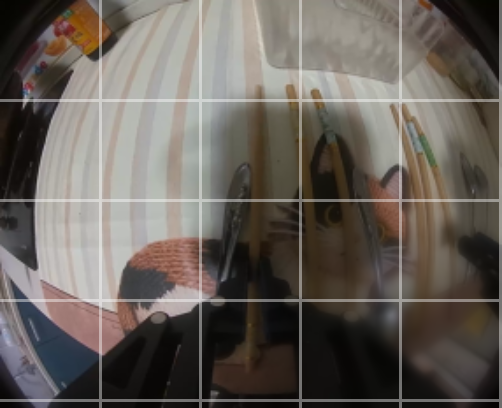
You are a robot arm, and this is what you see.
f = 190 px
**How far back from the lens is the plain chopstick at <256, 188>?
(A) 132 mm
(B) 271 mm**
(A) 132 mm

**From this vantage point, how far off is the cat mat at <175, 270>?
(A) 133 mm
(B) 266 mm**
(A) 133 mm

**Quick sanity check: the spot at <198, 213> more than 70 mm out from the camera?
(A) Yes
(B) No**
(A) Yes

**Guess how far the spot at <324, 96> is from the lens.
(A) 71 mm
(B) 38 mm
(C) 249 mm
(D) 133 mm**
(D) 133 mm

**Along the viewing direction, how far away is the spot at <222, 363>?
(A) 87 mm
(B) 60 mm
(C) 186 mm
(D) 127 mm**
(D) 127 mm

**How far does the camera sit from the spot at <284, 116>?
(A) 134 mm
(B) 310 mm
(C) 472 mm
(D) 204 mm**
(A) 134 mm

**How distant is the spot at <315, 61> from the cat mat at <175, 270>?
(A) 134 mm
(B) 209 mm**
(B) 209 mm

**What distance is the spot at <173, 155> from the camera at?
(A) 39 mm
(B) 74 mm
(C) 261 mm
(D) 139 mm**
(D) 139 mm

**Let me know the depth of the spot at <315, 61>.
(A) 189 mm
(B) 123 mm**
(B) 123 mm

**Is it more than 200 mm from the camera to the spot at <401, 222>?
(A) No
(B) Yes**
(A) No

